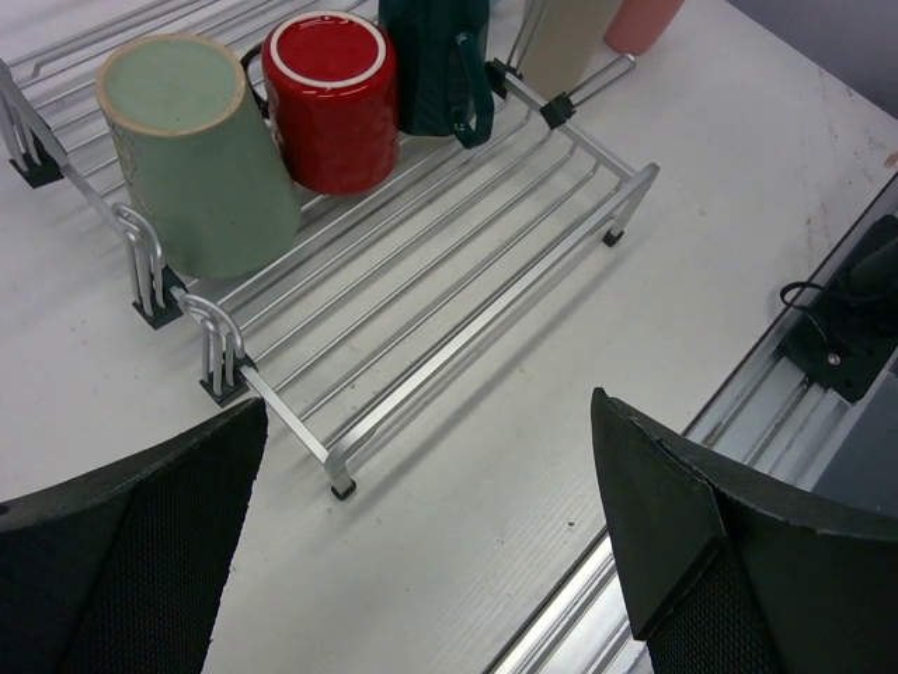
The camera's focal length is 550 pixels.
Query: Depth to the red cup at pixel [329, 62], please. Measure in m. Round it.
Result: 0.33 metres
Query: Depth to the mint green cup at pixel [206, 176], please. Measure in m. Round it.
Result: 0.29 metres
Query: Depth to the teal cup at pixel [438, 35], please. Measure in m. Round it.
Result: 0.35 metres
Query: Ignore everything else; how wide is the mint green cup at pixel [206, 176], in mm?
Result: 82 millimetres
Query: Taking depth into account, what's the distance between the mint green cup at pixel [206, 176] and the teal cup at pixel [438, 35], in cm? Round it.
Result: 17 centimetres
